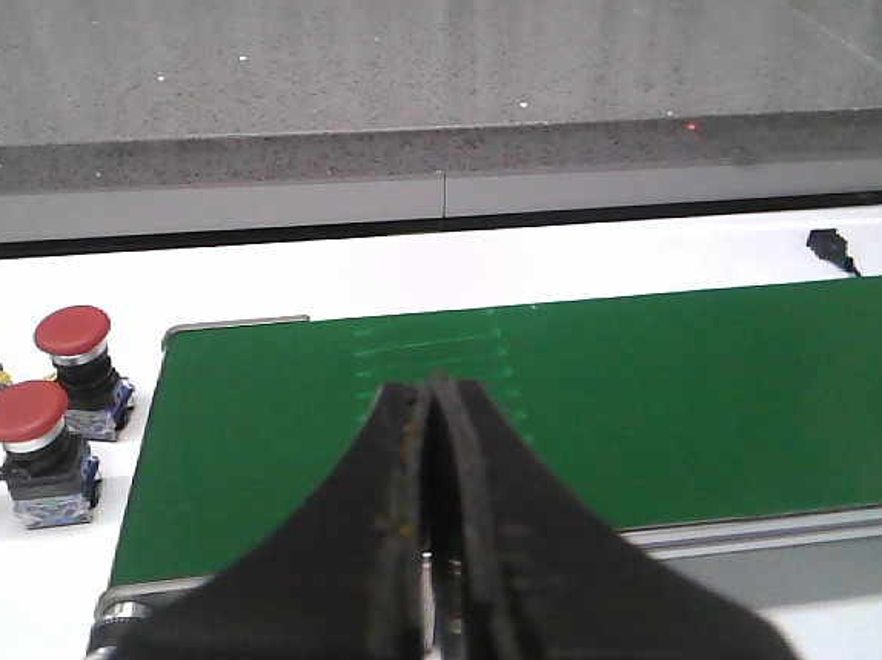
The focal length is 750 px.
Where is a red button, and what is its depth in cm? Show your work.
Pixel: (71, 330)
Edge pixels: (36, 330), (108, 330)
Size in the image = 108 - 36 = 72 px
True size ~ 3.7 cm
Depth = focal length * true size / size in the image = 750 * 3.7 / 72 = 38.5 cm
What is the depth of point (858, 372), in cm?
38.5
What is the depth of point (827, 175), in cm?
63.2
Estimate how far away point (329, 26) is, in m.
0.745
